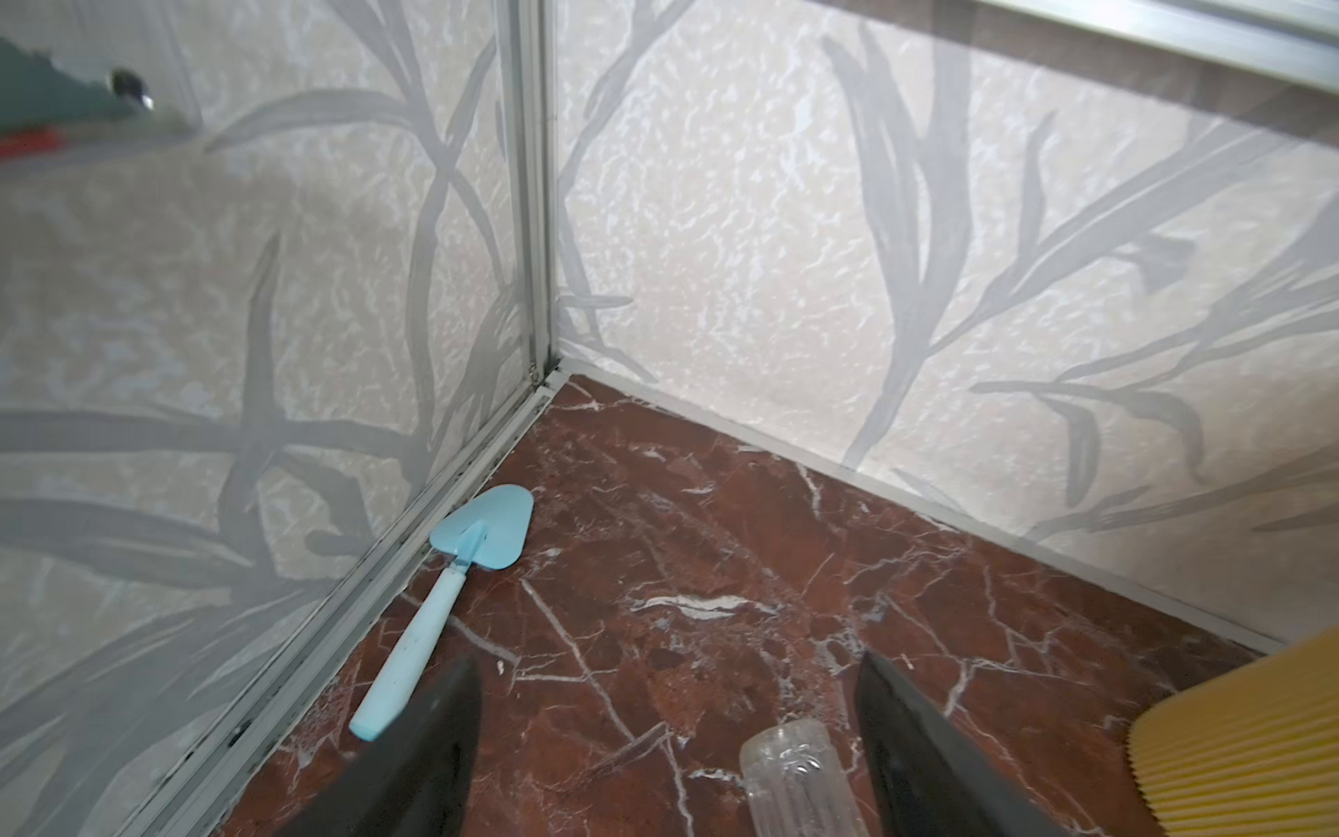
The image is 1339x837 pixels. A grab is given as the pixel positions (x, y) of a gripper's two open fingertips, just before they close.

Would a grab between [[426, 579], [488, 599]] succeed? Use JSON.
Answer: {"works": true}

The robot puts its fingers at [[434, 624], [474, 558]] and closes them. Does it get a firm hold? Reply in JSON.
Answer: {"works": false, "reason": "too_narrow"}

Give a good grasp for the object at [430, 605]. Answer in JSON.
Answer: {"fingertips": [[420, 585], [490, 594]]}

